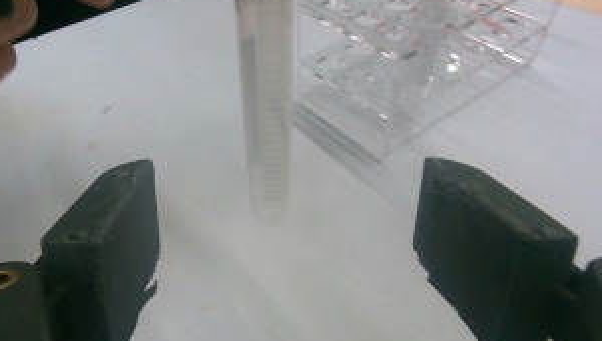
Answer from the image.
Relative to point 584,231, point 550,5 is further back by 6.6 inches.
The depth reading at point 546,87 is 12.5 inches.
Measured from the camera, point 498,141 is 11.0 inches away.
